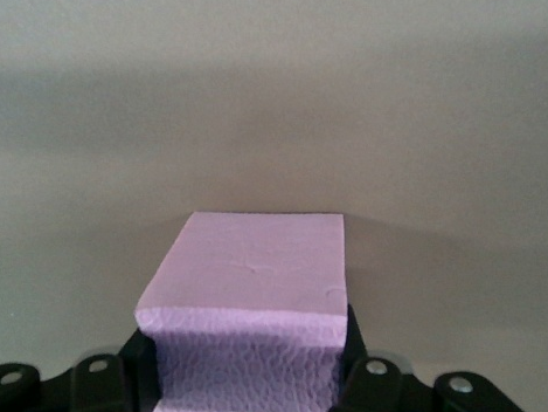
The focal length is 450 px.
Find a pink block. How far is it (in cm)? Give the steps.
Position in the image: (243, 306)
Edge pixels: (140, 328), (345, 328)
Size in the image = 345 − 140 = 205 px
Real size ≈ 5.5 cm
Depth = focal length × real size / size in the image = 450 × 5.5 / 205 = 12.1 cm
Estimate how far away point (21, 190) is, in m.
0.182
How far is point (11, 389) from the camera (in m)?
0.102
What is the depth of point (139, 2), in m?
0.150
